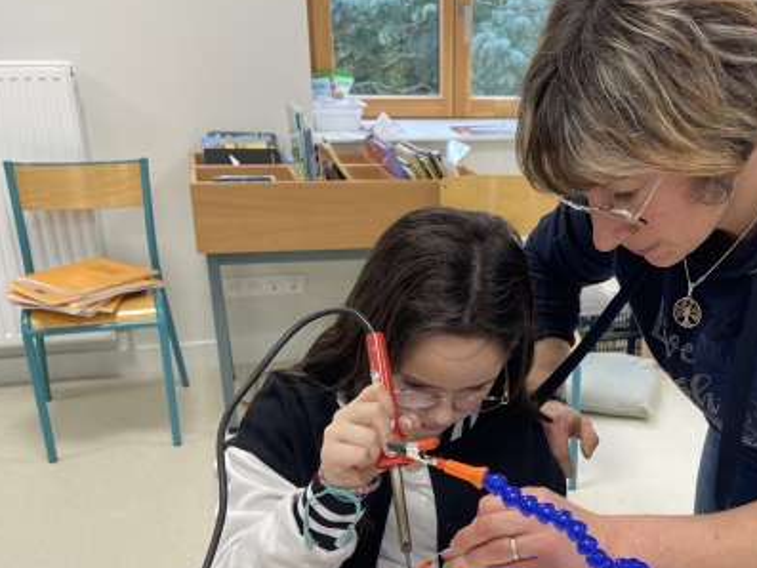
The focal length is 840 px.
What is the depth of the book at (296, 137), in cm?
277.3
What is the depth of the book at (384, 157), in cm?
283.7
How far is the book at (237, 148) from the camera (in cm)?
289.1
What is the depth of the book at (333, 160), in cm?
279.7
